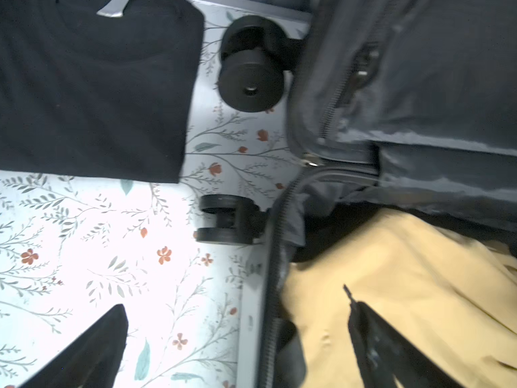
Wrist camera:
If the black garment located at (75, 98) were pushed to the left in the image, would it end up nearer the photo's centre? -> no
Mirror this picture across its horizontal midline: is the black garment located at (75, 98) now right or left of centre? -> left
